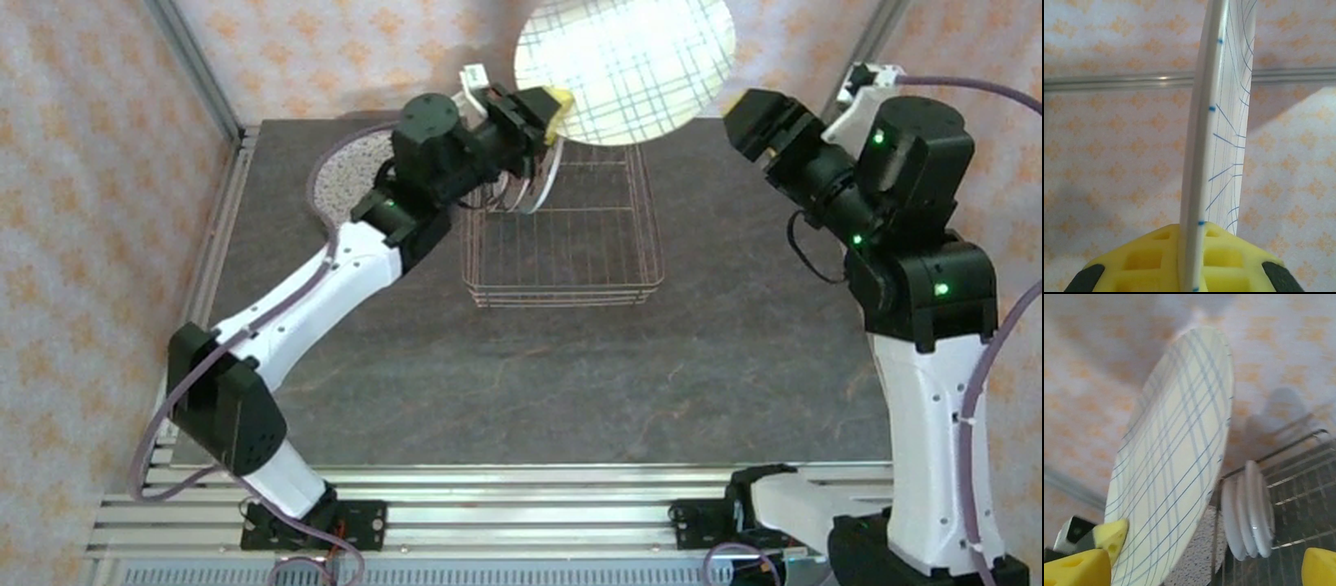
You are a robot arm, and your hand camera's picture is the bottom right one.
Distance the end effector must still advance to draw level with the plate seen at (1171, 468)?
It's 0.133 m.
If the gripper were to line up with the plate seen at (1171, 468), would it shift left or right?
Left, that's it.
